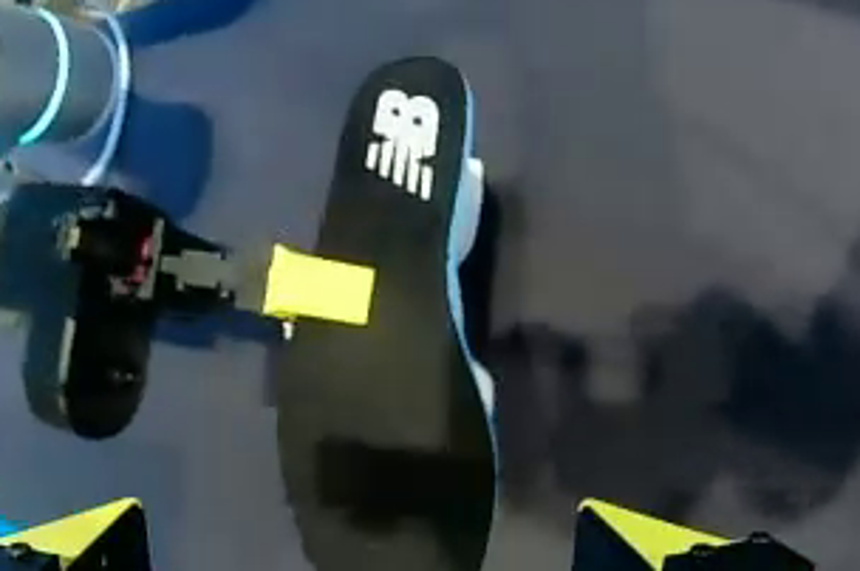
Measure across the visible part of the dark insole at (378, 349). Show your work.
Real size ≈ 7.2 cm
Edge pixels: (284, 356), (462, 344)
Size in the image = √((462 - 284)² + (356 - 344)²) = 178 px
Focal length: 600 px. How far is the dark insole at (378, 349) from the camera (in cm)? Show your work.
Depth = focal length × real size / size in the image = 600 × 7.2 / 178 = 24.3 cm
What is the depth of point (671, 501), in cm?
37.2
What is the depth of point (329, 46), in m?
0.533
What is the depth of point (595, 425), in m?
0.403
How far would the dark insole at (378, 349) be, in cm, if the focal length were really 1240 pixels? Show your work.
Depth = focal length × real size / size in the image = 1240 × 7.2 / 178 = 50.2 cm
